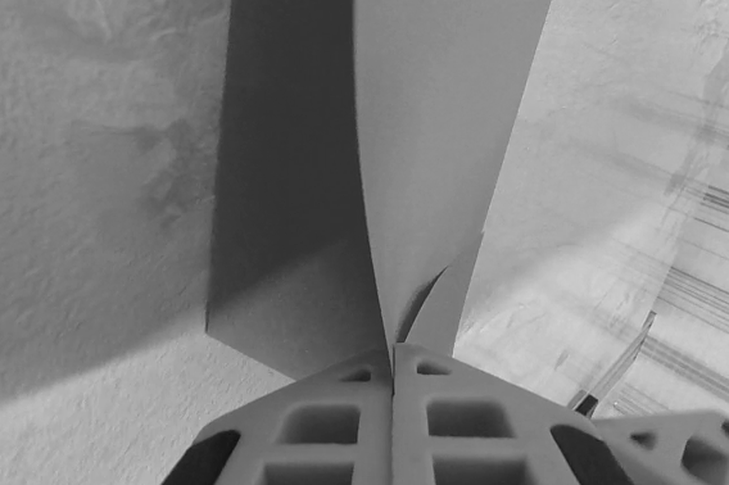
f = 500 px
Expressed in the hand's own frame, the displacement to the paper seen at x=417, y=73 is 0.5 cm to the right, 4.8 cm up and 3.2 cm forward.
